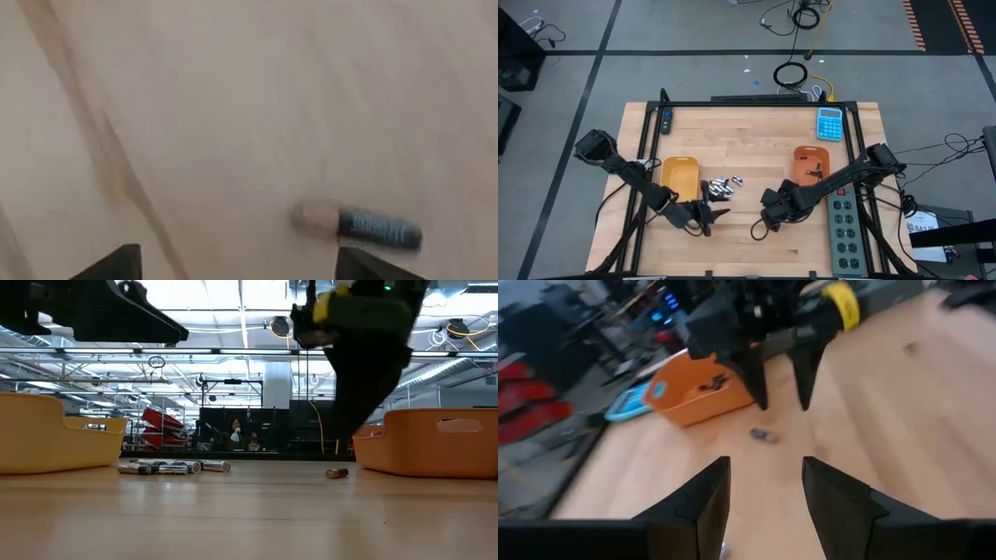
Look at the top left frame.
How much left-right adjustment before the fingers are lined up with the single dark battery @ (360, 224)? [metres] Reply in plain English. Measured left/right from the fingertips, the single dark battery @ (360, 224) sits 0.045 m right.
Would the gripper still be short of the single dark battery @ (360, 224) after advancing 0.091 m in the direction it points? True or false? false
